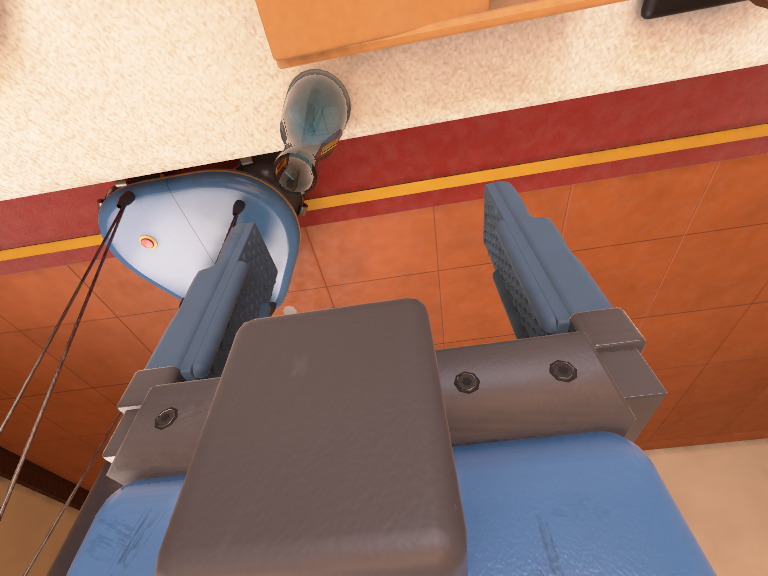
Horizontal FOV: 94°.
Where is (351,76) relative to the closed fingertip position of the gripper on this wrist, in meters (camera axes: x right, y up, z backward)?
(-0.027, 0.180, -0.192)

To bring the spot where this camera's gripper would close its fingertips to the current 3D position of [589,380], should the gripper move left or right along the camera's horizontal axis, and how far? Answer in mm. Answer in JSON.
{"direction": "right", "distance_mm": 42}

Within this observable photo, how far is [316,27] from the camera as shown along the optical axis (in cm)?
18.9

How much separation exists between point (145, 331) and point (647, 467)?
200.1 centimetres

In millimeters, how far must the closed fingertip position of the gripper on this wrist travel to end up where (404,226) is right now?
1206

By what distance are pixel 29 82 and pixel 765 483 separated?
3.987 m

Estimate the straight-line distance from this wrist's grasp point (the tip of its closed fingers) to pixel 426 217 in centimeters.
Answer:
119.7

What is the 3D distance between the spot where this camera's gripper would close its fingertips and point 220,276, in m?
0.064

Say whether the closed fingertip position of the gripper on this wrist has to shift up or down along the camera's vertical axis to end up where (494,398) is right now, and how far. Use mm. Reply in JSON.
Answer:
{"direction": "down", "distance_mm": 45}

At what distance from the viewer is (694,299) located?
1657 mm

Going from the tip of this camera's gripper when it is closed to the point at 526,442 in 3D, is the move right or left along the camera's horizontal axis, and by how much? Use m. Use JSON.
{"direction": "right", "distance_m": 0.028}

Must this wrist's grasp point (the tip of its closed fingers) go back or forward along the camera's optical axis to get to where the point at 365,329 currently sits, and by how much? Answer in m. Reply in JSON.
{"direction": "back", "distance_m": 0.103}

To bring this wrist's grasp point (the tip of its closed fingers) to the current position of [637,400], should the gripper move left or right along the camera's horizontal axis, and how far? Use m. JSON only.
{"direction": "right", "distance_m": 0.056}

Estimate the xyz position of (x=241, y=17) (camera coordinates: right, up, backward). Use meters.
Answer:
(-0.125, 0.237, -0.315)

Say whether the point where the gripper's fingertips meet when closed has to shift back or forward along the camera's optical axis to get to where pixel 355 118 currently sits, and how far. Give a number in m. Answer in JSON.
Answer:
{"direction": "forward", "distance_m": 0.218}

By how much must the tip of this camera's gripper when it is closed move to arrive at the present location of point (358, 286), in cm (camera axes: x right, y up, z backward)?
(-10.4, -1.8, -137.9)

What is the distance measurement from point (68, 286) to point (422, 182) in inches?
58.95

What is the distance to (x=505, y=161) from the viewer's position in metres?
1.168

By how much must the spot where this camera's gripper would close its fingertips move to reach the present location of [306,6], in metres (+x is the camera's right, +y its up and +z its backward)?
(-0.034, 0.118, -0.026)

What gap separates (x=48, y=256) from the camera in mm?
1357
